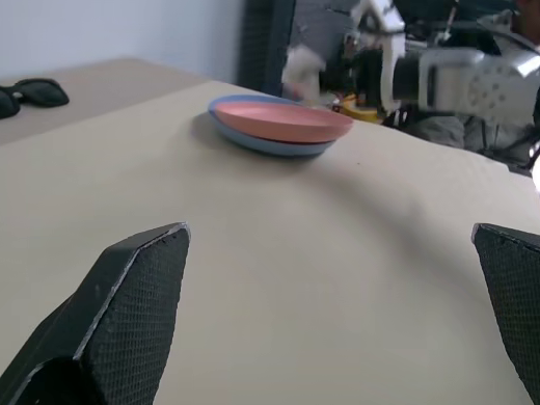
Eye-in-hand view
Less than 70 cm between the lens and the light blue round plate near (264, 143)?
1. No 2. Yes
2
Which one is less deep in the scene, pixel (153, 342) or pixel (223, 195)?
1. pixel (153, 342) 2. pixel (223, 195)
1
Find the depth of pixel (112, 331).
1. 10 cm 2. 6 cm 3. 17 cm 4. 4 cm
2
